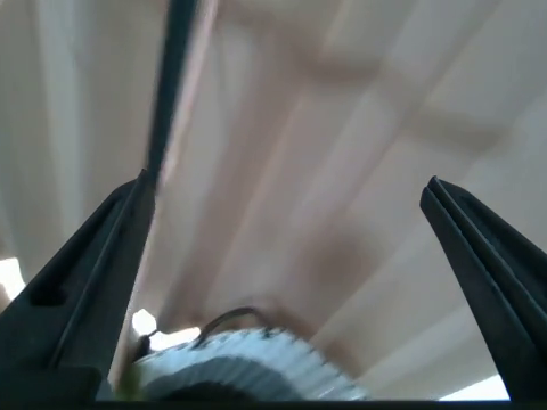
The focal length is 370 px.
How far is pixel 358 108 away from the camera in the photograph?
1.711 ft

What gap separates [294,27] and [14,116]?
474 mm

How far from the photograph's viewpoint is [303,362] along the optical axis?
2.458 ft

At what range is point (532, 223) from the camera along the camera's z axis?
0.626m

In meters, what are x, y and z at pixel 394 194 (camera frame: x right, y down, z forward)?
(0.206, -0.018, 0.635)

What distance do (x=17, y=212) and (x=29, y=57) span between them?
0.419 m

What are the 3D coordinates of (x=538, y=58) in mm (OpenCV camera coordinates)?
(319, -176, 448)

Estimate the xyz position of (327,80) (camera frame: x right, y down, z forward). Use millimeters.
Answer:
(72, -166, 493)

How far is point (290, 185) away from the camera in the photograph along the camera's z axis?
636 millimetres

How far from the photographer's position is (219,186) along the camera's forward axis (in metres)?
0.652

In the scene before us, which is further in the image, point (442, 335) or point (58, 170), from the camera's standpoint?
point (442, 335)

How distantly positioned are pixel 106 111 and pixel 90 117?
3.5 cm

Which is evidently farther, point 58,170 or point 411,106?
point 58,170

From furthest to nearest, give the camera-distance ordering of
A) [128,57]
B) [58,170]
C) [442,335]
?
[442,335], [58,170], [128,57]

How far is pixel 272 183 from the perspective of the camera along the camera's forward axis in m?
0.636

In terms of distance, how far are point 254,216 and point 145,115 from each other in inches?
10.48

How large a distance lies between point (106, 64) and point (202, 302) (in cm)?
64.2

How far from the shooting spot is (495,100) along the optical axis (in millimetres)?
494

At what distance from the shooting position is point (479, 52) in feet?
1.479

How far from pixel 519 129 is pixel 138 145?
57.4cm

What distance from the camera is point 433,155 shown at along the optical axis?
0.567 metres

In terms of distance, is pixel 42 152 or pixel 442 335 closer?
pixel 42 152

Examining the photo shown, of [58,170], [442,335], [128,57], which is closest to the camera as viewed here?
[128,57]
